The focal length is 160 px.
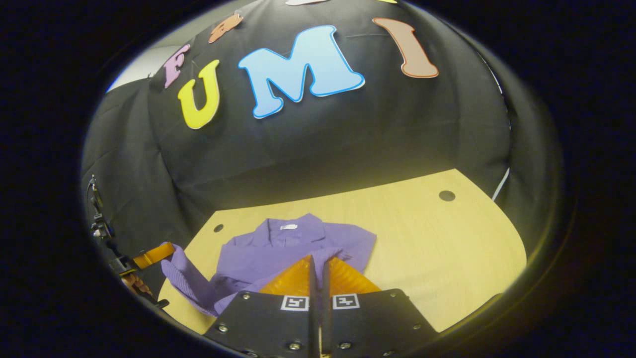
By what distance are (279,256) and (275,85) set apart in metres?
0.548

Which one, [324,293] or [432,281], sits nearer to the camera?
[324,293]

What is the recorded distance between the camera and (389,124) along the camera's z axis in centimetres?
40.2

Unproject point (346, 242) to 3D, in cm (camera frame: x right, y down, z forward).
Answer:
(6.4, 16.1, 35.2)

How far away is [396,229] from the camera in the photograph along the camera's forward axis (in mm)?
349

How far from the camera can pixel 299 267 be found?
4.58 inches

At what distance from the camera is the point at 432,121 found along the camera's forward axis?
1.215ft

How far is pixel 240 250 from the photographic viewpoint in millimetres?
406

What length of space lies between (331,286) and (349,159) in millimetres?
444

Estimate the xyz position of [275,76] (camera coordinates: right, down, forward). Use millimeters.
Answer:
(-133, -364, 366)

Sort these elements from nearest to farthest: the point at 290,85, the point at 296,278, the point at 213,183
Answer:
1. the point at 296,278
2. the point at 290,85
3. the point at 213,183

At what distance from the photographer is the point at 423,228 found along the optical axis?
314 mm

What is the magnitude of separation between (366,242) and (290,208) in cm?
33.0

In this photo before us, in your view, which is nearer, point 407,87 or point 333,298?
point 333,298

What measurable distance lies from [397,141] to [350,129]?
154 mm

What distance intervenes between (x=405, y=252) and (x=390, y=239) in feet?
0.177

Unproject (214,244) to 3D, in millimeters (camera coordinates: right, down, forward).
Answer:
(-402, 269, 474)

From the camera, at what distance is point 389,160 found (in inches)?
18.61

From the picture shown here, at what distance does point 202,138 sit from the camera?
0.526m

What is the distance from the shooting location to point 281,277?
0.320 ft

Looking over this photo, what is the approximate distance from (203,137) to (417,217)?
32.58 inches

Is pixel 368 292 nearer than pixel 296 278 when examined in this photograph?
Yes

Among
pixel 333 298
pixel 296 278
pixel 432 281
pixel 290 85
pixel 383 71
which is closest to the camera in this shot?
pixel 333 298
